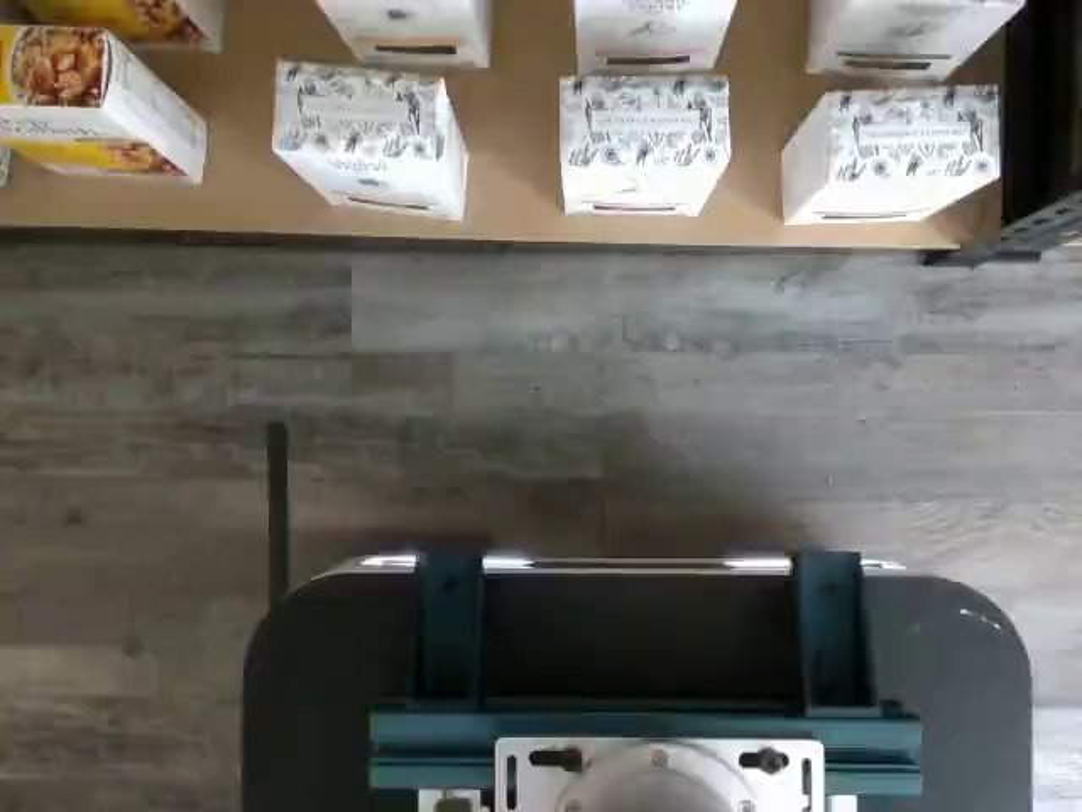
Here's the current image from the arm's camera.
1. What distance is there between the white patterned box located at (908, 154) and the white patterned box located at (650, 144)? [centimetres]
about 18.2 centimetres
